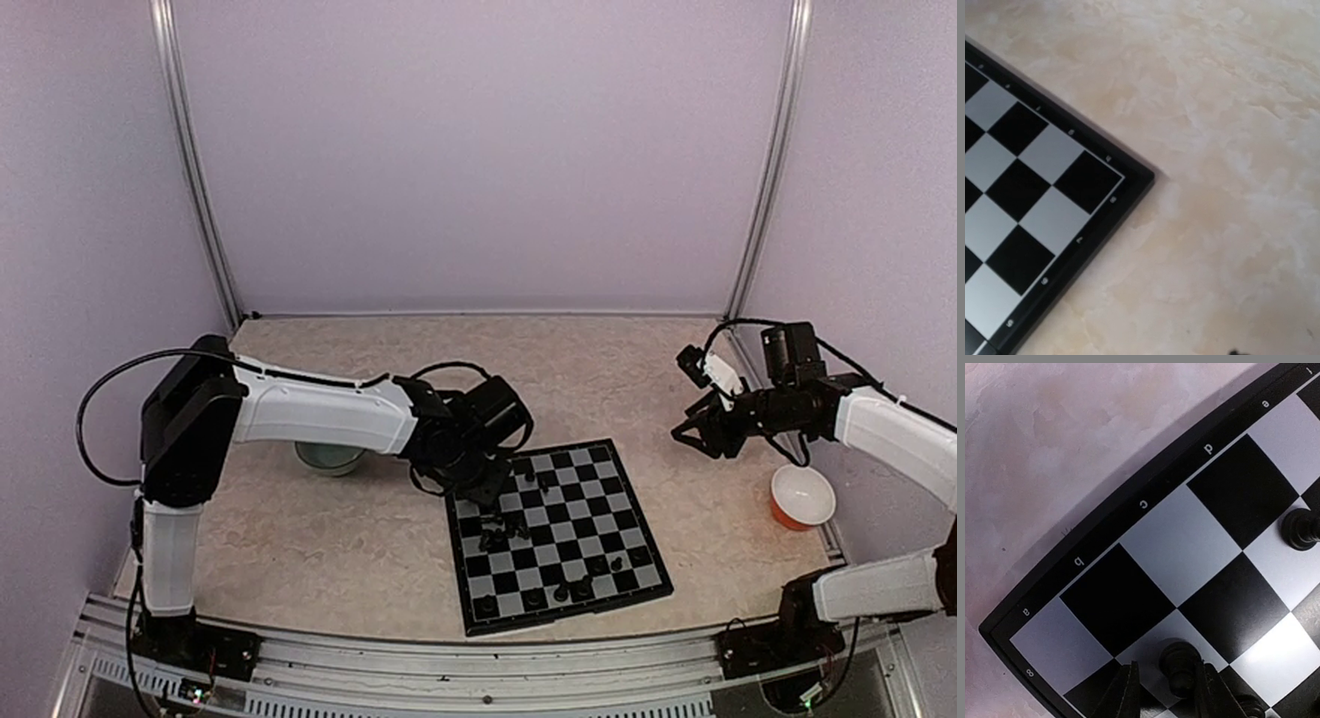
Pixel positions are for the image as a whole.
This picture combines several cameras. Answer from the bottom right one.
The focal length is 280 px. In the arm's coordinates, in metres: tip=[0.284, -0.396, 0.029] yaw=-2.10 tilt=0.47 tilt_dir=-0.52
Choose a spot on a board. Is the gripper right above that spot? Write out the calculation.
Board: pixel (1147, 546)
Spot straight below the gripper: (1166, 675)
Offset right in the image ≈ -0.006 m
Offset up in the image ≈ 0.048 m
Image right, in the arm's axes = (cos(yaw), sin(yaw)) = (cos(-2.10), sin(-2.10)) = (-0.505, -0.863)
Image up, in the arm's axes = (-sin(yaw), cos(yaw)) = (0.863, -0.505)
Move = offset right × image right + offset up × image up = -0.006 × (-0.505, -0.863) + 0.048 × (0.863, -0.505) = (0.044, -0.019) m
New position = tip + move = (0.284, -0.396) + (0.044, -0.019) = (0.328, -0.415) m
Length of the move = √(0.044² + (-0.019)²) = 0.048 m
Lined up (within 0.02 m)? 0.048 ≥ 0.02, so no
